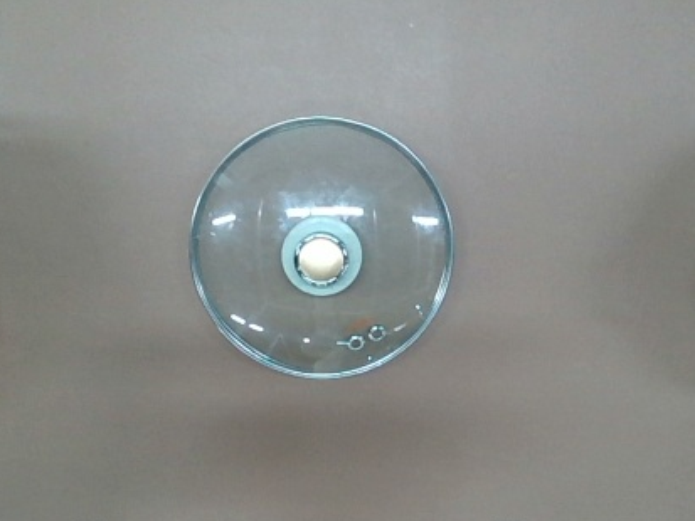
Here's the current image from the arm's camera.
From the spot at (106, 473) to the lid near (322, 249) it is 308 mm.
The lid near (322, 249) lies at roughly 580 mm from the camera.
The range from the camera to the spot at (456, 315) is 609 mm.
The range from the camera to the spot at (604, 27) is 579 mm.
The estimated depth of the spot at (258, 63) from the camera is 580 mm.
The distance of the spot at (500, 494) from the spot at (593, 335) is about 180 mm.
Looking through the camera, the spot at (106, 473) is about 624 mm away.
